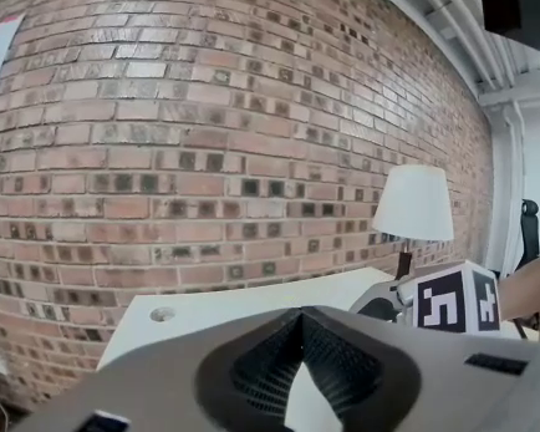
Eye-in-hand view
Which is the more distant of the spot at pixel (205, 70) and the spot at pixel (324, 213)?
spot at pixel (324, 213)
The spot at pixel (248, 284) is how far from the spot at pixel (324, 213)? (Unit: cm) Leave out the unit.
32.4
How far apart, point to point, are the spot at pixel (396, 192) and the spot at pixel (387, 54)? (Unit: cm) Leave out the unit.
80.4
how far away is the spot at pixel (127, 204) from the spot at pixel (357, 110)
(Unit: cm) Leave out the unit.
78.4
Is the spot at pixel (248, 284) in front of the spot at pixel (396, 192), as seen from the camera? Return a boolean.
False
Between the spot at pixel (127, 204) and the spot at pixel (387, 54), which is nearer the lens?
spot at pixel (127, 204)
